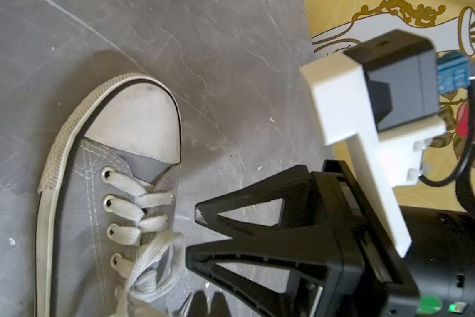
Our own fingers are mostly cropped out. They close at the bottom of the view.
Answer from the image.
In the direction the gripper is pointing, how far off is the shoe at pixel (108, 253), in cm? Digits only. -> 6.2
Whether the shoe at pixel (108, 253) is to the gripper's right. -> No
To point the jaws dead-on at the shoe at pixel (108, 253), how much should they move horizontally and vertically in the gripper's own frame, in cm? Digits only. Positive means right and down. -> -5.8, 4.0
